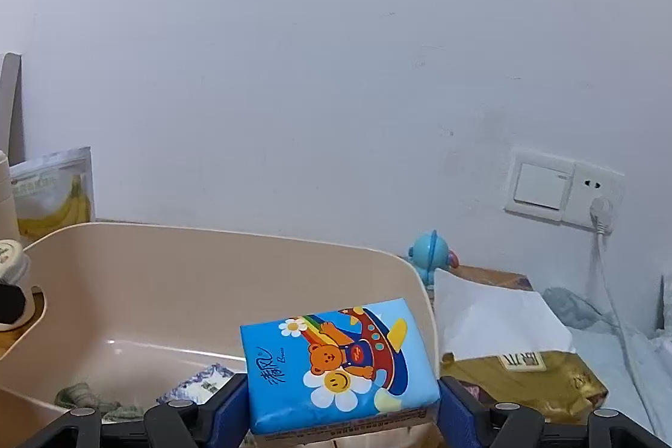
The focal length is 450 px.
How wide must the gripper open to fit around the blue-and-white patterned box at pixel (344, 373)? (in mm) 54 millimeters
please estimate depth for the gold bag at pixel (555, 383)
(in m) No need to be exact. 0.29 meters
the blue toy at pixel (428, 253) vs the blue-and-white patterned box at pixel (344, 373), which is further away The blue toy
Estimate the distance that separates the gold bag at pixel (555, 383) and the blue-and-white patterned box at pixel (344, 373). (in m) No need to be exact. 0.23 meters
